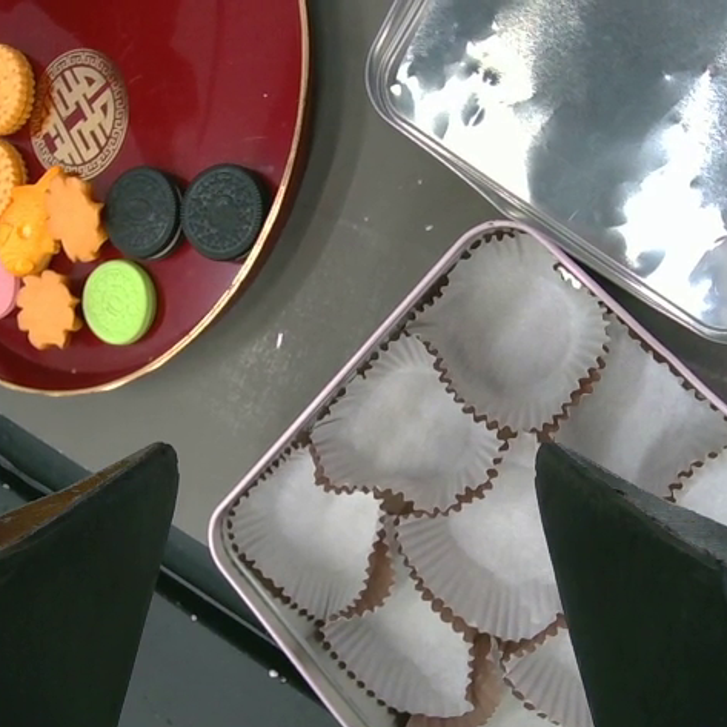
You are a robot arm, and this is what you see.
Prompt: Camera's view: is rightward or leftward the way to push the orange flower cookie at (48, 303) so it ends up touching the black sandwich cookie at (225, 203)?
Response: rightward

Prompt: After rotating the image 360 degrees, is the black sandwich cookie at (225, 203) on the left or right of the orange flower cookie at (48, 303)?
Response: right

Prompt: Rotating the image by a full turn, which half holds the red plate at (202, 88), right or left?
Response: left

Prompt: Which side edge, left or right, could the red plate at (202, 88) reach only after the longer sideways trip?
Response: right

